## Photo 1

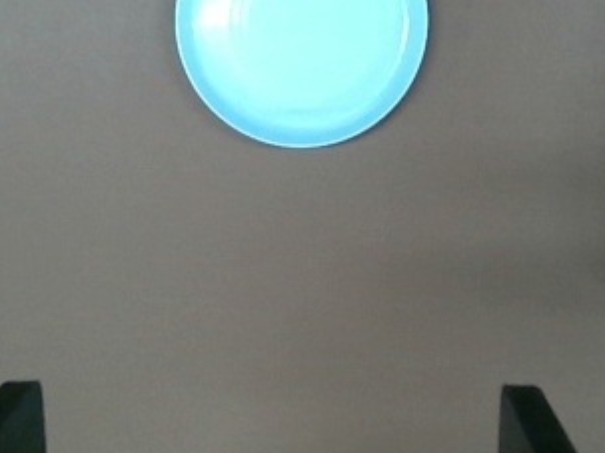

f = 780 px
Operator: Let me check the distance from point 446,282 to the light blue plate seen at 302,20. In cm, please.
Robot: 23
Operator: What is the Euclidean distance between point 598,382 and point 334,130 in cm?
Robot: 29
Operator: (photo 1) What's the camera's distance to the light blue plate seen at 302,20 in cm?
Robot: 57
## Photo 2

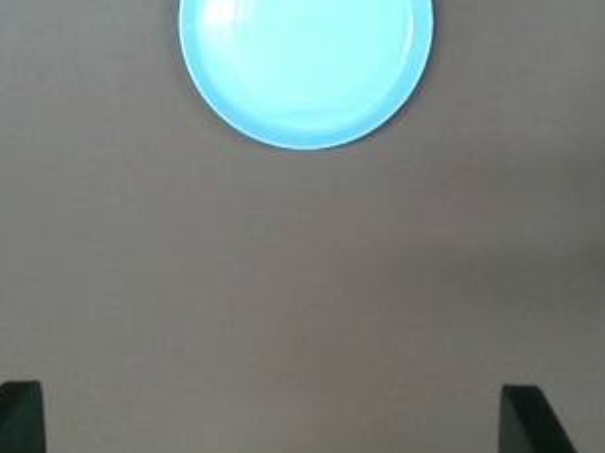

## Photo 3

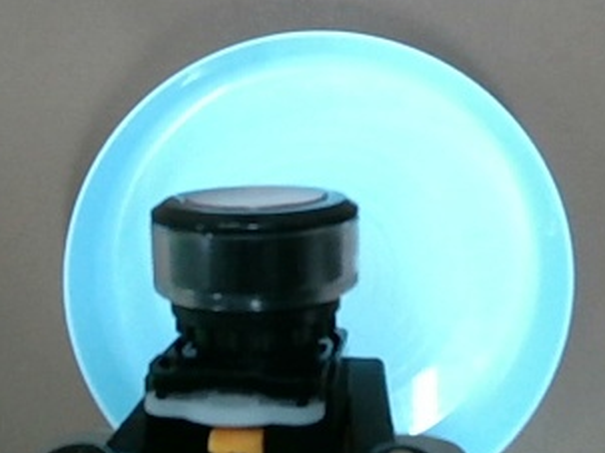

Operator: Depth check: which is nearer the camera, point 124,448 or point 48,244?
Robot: point 124,448
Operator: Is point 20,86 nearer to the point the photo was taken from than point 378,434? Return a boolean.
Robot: false
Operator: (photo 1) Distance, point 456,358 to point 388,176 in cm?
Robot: 15
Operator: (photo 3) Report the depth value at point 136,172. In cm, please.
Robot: 29
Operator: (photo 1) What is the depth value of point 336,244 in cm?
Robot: 61
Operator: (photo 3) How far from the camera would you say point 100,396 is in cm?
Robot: 29
